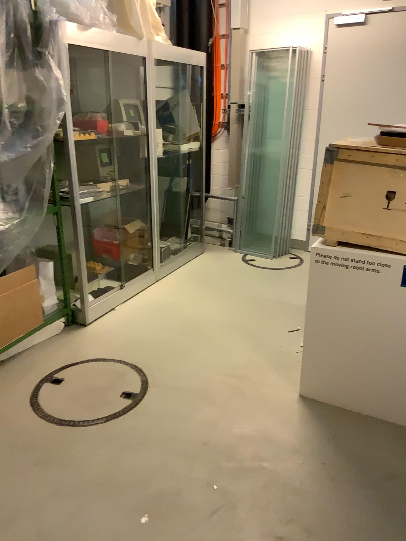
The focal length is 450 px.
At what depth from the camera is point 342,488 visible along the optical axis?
1.90 m

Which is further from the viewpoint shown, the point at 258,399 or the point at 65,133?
the point at 65,133

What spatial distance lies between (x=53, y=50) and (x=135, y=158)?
1.37m

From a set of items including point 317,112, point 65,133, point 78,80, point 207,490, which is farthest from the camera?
point 317,112

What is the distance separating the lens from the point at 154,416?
92.3 inches

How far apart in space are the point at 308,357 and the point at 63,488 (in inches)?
53.2

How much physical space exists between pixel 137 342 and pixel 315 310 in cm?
132

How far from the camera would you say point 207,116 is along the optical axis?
4.61 meters

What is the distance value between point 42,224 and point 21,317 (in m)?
0.61

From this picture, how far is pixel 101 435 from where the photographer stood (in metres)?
2.21

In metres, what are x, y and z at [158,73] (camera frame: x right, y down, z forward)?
(-0.37, -1.63, 3.84)

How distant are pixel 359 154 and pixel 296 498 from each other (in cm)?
151

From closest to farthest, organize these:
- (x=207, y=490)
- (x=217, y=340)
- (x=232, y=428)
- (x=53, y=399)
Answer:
(x=207, y=490), (x=232, y=428), (x=53, y=399), (x=217, y=340)

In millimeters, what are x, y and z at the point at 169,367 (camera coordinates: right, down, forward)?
(-205, 641, 2795)

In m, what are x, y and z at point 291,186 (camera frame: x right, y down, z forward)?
(0.96, -0.84, 4.80)

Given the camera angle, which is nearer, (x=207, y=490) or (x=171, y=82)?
(x=207, y=490)

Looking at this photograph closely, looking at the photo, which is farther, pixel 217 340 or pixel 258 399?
pixel 217 340

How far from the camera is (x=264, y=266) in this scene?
450cm

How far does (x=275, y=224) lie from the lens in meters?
4.78

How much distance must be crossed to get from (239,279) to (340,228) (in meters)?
2.04

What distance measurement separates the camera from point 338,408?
2396 millimetres

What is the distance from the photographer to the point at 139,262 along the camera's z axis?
4098 millimetres

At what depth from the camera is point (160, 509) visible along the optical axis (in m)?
1.80
